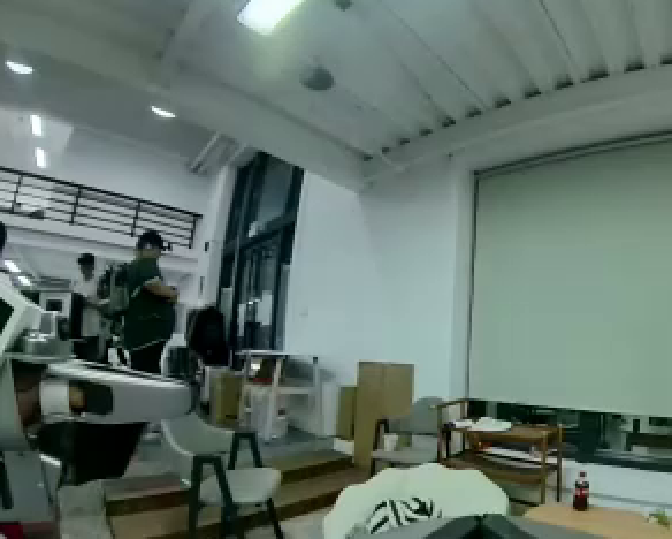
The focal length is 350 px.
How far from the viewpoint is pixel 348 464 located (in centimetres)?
251.8

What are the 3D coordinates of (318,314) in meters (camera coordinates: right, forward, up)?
(-0.172, 3.498, -0.426)

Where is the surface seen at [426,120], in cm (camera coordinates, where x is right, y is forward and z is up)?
(59.7, 250.7, 111.0)

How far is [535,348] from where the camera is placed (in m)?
1.850

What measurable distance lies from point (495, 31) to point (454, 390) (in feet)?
7.217

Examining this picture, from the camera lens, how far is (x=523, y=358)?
190.2 centimetres

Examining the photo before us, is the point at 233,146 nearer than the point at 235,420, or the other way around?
the point at 235,420

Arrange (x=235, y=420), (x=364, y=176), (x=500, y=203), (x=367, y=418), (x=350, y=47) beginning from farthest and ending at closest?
(x=235, y=420), (x=364, y=176), (x=367, y=418), (x=500, y=203), (x=350, y=47)

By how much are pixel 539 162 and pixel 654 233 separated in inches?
36.90

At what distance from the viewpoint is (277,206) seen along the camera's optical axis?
17.485ft

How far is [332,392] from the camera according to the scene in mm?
2994

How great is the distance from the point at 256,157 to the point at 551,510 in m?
6.580

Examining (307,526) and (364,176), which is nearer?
(307,526)

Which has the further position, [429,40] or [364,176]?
[364,176]

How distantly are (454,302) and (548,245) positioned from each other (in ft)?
2.429

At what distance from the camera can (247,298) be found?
18.537 ft

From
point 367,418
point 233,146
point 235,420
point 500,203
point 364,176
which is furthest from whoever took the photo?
point 233,146

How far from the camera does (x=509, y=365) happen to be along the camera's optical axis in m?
1.972

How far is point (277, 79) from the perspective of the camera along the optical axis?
92.92 inches

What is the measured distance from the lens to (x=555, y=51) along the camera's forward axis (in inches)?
63.02

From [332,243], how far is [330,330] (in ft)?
2.724

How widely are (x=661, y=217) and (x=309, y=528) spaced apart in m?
2.685

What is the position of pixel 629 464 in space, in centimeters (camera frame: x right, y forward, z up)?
(158.6, 126.3, -109.6)
